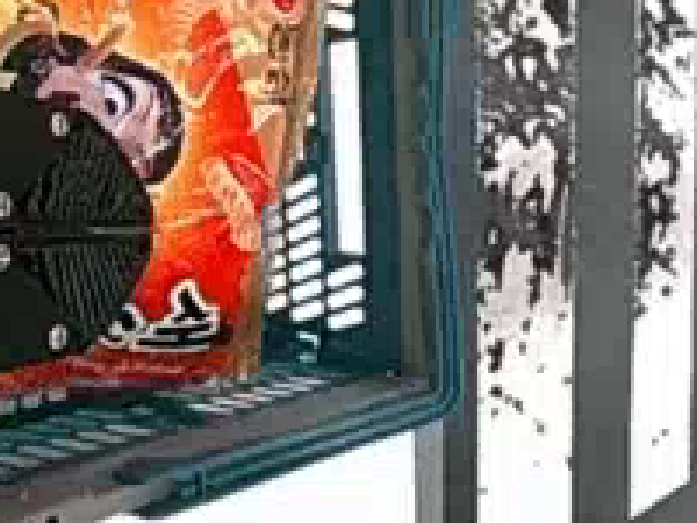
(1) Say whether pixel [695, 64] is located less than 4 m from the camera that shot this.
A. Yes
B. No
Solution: A. Yes
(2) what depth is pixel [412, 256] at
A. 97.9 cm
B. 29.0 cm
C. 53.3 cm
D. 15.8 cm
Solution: B. 29.0 cm
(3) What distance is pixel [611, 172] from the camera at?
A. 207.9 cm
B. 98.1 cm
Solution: A. 207.9 cm
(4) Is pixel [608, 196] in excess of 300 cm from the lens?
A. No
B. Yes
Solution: A. No
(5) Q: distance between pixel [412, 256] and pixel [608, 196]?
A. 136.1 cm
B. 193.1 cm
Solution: B. 193.1 cm
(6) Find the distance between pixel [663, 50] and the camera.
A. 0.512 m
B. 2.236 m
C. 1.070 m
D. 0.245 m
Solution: B. 2.236 m
